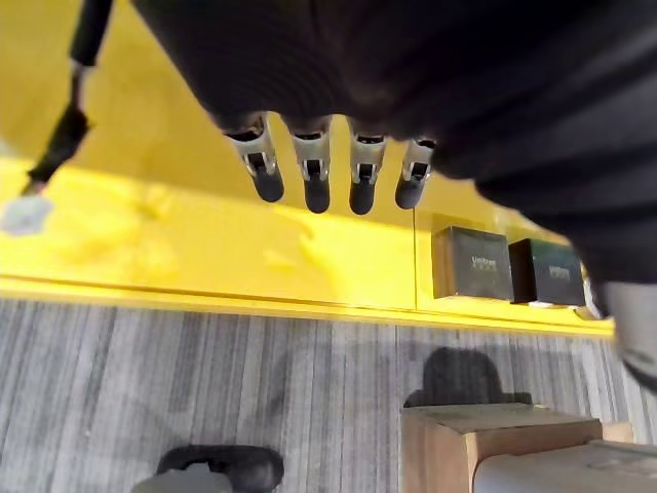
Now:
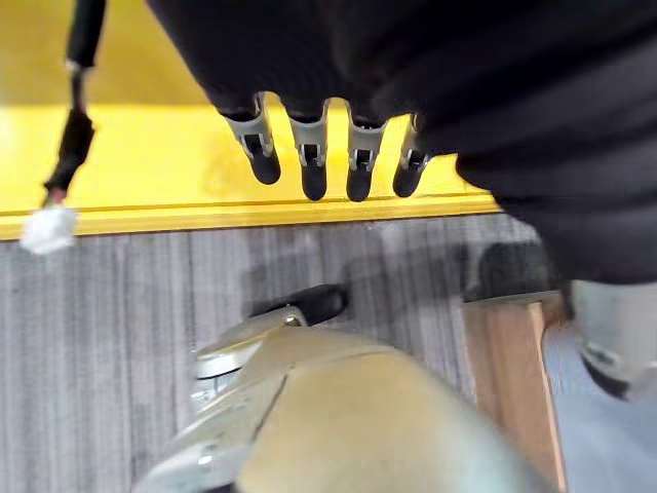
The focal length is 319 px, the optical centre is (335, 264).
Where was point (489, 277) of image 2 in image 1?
[432, 382]
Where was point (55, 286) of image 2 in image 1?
out of view
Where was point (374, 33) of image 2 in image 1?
on the gripper
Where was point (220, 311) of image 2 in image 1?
[135, 387]
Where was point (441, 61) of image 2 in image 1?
on the gripper
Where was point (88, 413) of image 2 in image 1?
out of view
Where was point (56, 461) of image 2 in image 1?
out of view
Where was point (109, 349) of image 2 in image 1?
out of view
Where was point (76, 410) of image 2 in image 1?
out of view
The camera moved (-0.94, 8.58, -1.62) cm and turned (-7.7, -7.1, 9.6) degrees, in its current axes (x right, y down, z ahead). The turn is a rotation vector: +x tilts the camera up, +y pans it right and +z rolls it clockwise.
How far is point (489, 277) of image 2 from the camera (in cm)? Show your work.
Same point in image 1: (432, 382)
Lens distortion: small
With the camera's turn undone = (432, 382) rotated by (7.7, 7.1, -9.6) degrees = (488, 319)
Disparity in y = 319 - 277 = 42 px
Pixels from centre = 319 - 264 = 55 px
Depth = (focal length · move down - pixels from centre · move ahead) / disparity = (319 · 8.58 - 55 · (-1.62)) / 42 = (2737.02 - (-89.1)) / 42 = 2826.12 / 42 = 67.3 cm
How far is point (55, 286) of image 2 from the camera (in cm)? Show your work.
Same point in image 1: out of view, so can't triangulate
Depth ≈ 57.8 cm
